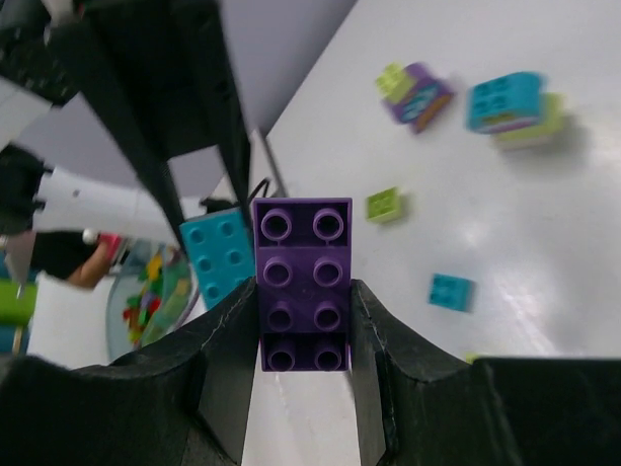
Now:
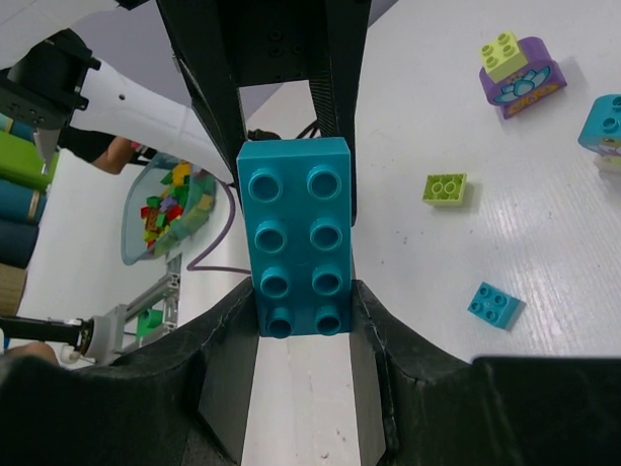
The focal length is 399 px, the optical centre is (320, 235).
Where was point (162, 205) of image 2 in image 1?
[142, 302]
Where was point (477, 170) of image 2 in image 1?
[406, 181]
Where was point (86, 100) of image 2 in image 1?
[43, 203]
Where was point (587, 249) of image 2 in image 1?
[509, 218]
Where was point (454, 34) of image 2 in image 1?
[361, 81]
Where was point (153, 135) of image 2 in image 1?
[110, 220]
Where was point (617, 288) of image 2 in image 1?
[542, 241]
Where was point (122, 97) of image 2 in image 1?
[76, 194]
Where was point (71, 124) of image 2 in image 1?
[33, 227]
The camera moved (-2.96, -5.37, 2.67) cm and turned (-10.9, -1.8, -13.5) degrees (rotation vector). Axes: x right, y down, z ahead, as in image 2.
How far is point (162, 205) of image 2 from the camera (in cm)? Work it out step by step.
Match in image 1: (142, 302)
Lens distortion: small
Corrected for the turn = (142, 302) rotated by (10.9, 1.8, 13.5) degrees = (156, 185)
Shift in y = 185 − 205 = -20 px
Pixels from centre = 185 − 235 = -50 px
Depth = (focal length × move down − pixels from centre × move ahead) / shift = (399 × (-5.37) − (-50) × 2.67) / (-20) = (-2142.63 − (-133.5)) / (-20) = -2009.13 / (-20) = 100.5 cm
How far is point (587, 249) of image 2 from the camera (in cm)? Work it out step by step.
Match in image 1: (509, 218)
Lens distortion: small
Corrected for the turn = (509, 218) rotated by (10.9, 1.8, 13.5) degrees = (535, 188)
Shift in y = 188 − 249 = -61 px
Pixels from centre = 188 − 235 = -47 px
Depth = (focal length × move down − pixels from centre × move ahead) / shift = (399 × (-5.37) − (-47) × 2.67) / (-61) = (-2142.63 − (-125.49)) / (-61) = -2017.14 / (-61) = 33.1 cm
